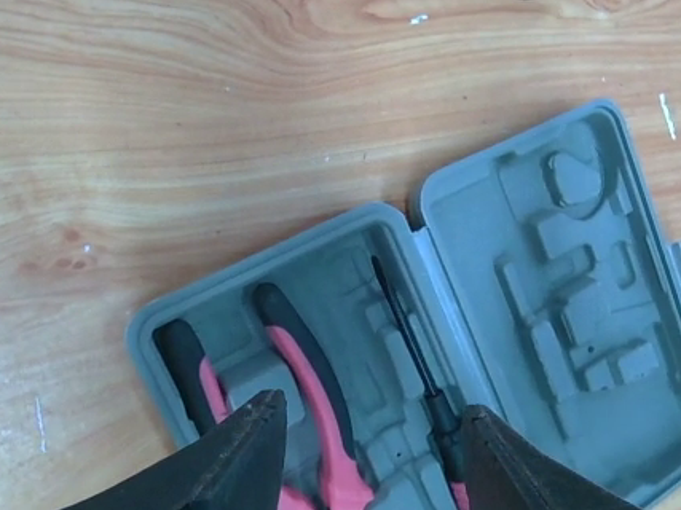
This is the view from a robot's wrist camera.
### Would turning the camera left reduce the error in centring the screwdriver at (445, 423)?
no

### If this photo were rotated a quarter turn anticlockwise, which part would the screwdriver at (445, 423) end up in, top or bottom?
top

